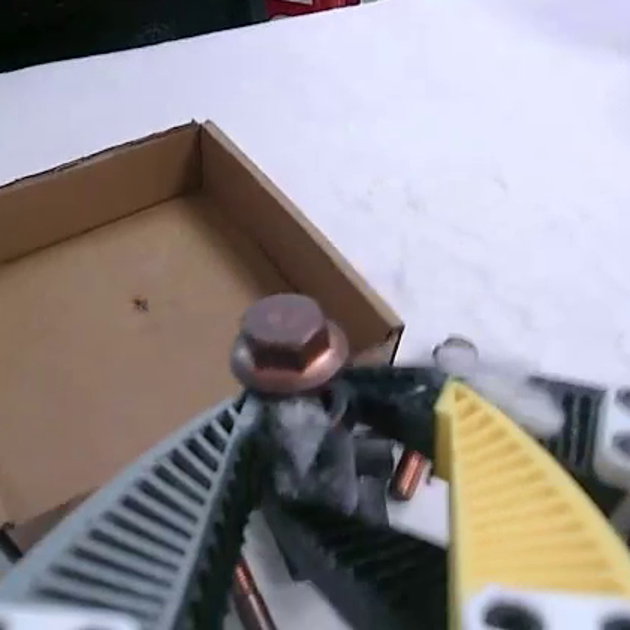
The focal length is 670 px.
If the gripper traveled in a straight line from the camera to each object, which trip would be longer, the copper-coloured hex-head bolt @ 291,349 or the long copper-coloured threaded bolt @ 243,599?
the long copper-coloured threaded bolt
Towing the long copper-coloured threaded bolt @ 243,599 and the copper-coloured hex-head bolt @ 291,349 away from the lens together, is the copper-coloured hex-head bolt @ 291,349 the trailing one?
yes
